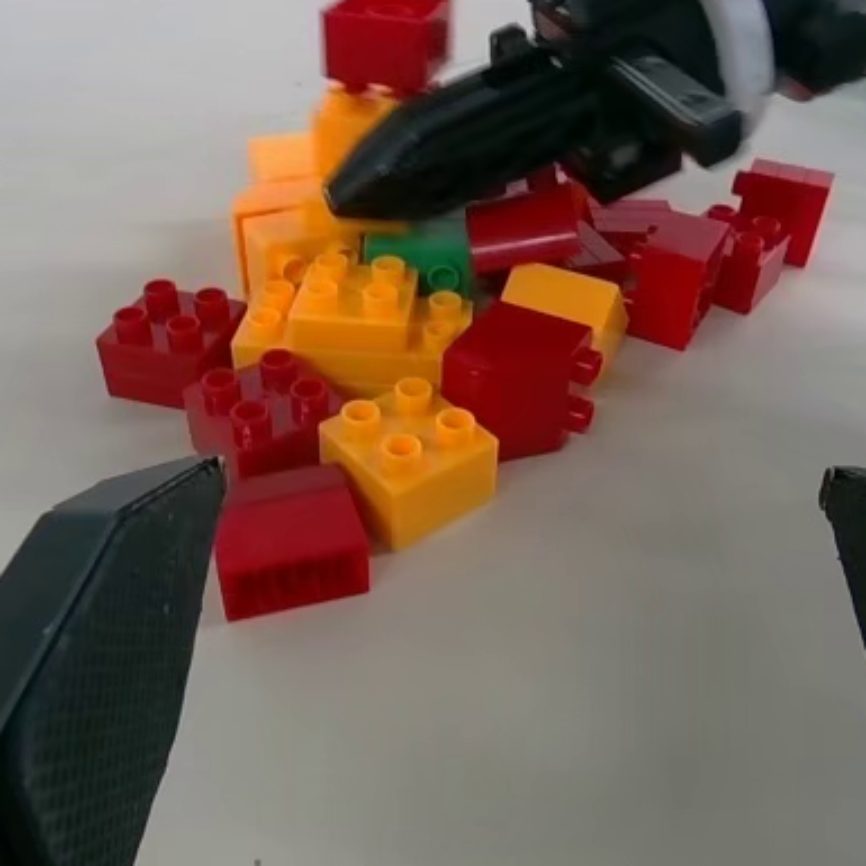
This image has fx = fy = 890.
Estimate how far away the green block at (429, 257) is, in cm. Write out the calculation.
Physical span ≈ 3.0 cm
Edges: (365, 257), (471, 257)
Apparent span = 471 − 365 = 106 px
Depth = focal length × physical span ÷ apparent span = 890 × 3.0 ÷ 106 = 25.2 cm
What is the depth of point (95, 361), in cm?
25.4
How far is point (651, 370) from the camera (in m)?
0.267
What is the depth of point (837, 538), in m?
0.103
